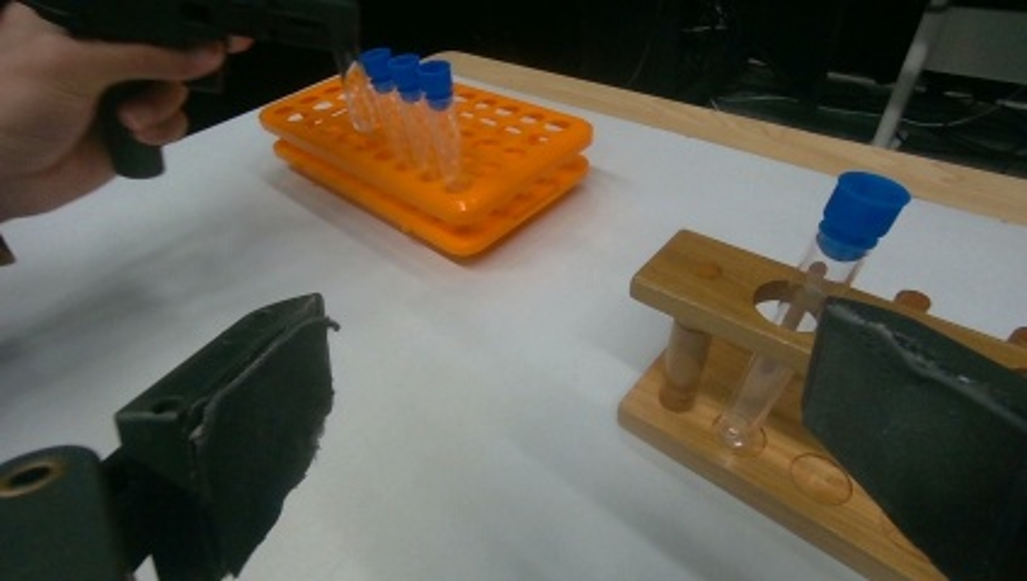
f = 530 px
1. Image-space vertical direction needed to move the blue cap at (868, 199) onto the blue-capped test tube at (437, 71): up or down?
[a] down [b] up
b
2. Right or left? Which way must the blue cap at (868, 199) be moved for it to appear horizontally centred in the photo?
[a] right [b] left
b
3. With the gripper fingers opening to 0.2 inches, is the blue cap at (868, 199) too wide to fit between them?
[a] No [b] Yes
b
